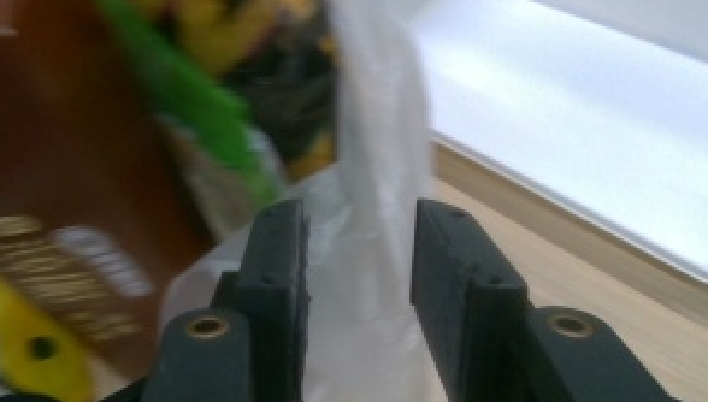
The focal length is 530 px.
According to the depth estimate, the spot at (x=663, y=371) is 0.245m from the camera.
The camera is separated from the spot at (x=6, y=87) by 0.101m.
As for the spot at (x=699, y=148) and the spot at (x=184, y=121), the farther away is the spot at (x=699, y=148).
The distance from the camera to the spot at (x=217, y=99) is 0.157m.
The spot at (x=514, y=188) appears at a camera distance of 0.297m.
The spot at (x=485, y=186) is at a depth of 0.302m.
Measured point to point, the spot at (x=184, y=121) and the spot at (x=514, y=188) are 0.195m apart.
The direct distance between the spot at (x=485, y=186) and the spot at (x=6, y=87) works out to 0.247m.
